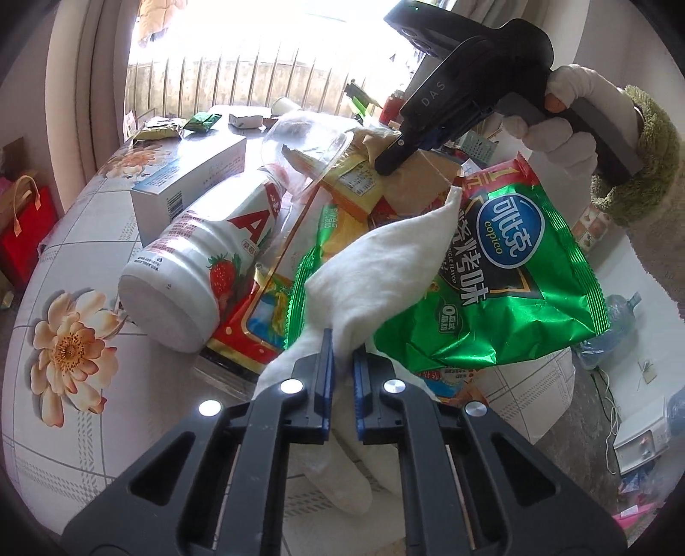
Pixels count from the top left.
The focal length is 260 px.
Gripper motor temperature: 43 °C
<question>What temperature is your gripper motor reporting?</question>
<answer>43 °C</answer>
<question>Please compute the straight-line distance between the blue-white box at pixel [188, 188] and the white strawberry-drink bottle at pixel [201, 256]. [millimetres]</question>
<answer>around 78 millimeters</answer>
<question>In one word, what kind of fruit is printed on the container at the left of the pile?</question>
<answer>Strawberry</answer>
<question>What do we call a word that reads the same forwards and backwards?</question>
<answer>A word that reads the same in both directions is called a palindrome.</answer>
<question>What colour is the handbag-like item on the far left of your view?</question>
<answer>Bright red</answer>
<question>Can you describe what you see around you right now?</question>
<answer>I see a table with a floral-patterned cover, piled with snack packets, a white bottle and a box, with bright light coming in behind it. My gripper is holding a piece of white cloth, and a gloved hand holds a black device at the upper right.</answer>
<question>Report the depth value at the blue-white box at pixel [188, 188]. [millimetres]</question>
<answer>around 163 millimeters</answer>
